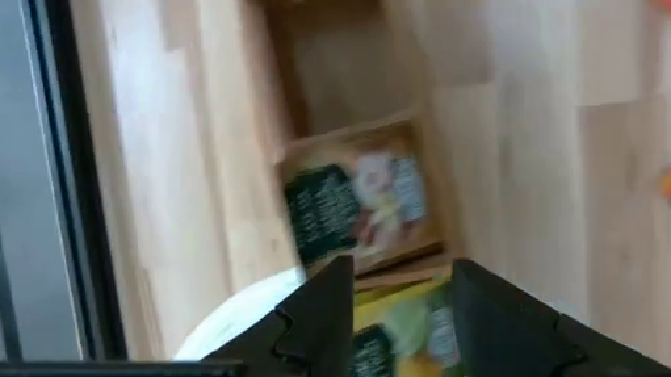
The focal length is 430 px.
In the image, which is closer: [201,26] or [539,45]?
[539,45]

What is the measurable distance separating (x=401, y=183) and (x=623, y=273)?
136mm

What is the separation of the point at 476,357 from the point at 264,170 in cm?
21.4

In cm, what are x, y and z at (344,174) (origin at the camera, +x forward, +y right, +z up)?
(20.9, 0.5, 0.7)

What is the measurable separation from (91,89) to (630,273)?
0.366m

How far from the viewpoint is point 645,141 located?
8.34 inches

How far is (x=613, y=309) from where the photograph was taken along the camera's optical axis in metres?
0.222

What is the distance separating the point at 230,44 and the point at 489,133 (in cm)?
17.1

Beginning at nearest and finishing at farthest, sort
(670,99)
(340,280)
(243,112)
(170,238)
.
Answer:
(340,280)
(670,99)
(243,112)
(170,238)

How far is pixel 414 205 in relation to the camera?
8.39 inches

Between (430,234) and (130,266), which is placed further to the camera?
(130,266)

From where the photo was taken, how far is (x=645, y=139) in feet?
0.695

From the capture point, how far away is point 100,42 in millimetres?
309

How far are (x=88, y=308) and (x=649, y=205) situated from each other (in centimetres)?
37.4

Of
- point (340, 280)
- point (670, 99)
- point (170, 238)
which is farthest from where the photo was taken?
point (170, 238)

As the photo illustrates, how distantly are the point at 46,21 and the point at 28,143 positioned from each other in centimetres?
8.8

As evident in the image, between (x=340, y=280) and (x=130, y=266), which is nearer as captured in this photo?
(x=340, y=280)

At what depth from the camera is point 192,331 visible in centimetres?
30.7

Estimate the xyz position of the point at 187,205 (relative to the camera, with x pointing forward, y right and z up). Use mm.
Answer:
(300, -101, -12)

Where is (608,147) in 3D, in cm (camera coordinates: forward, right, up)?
(21.8, 14.8, 2.2)

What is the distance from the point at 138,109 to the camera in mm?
305

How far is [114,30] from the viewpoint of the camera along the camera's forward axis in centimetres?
30.5

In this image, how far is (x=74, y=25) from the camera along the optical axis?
1.031 feet
